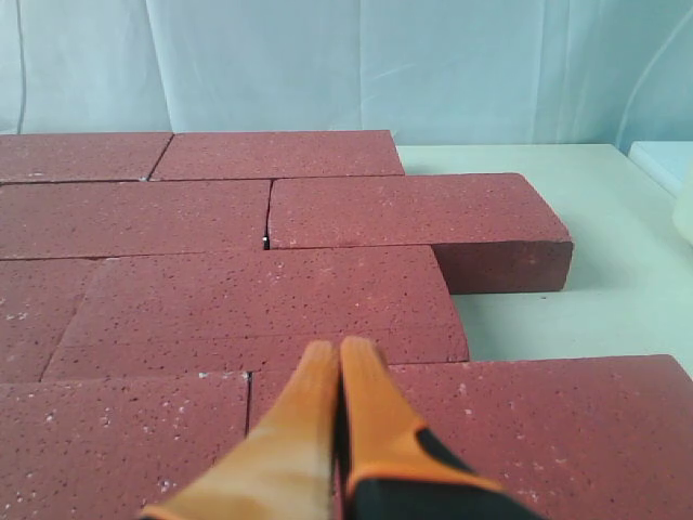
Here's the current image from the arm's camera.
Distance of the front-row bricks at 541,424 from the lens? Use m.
0.269 meters

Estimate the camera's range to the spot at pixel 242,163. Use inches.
20.6 inches

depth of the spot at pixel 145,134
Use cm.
57.8 centimeters

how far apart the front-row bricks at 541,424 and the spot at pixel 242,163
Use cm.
36.3 centimeters

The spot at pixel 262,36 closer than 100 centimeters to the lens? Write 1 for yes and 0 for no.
1

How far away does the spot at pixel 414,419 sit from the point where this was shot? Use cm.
8.4 centimeters

